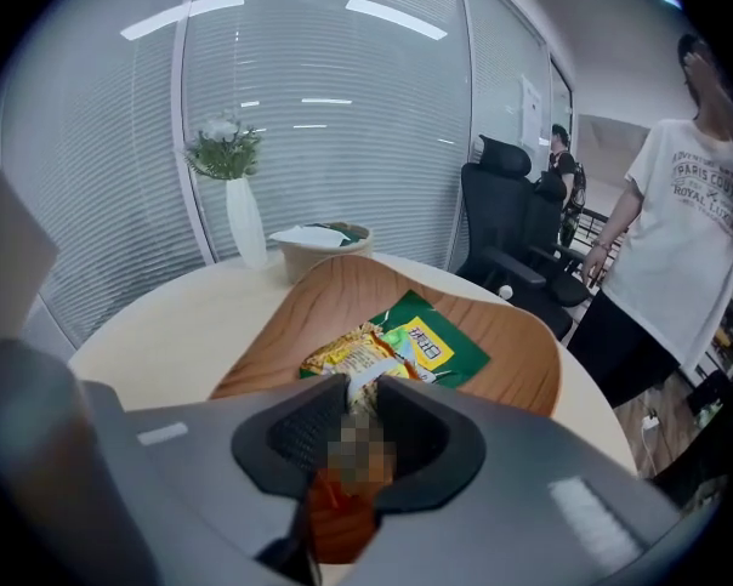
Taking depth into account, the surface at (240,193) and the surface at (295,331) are 34 centimetres apart.
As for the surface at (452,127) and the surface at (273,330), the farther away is the surface at (452,127).
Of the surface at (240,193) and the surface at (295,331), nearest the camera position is the surface at (295,331).
